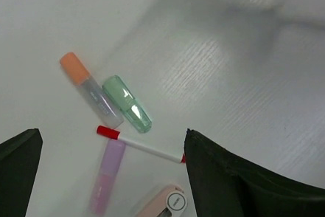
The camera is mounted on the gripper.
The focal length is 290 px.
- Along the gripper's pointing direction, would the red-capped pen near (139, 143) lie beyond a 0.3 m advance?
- No.
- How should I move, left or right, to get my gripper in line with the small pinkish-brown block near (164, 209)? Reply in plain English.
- In the photo, the small pinkish-brown block near (164, 209) is found to the right of the gripper.
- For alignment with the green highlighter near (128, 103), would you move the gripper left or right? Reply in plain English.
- Compared with the jaws, the green highlighter near (128, 103) is off to the right.
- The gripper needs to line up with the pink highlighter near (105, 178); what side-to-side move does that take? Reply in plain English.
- Taken left-right from the claw, the pink highlighter near (105, 178) is located 0.016 m to the left.
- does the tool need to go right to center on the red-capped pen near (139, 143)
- Yes.
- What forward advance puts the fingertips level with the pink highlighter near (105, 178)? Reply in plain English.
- The pink highlighter near (105, 178) lies ahead of the gripper tips, along the gripper axis, by 0.086 m.
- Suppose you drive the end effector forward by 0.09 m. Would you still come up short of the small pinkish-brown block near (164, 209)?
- No.
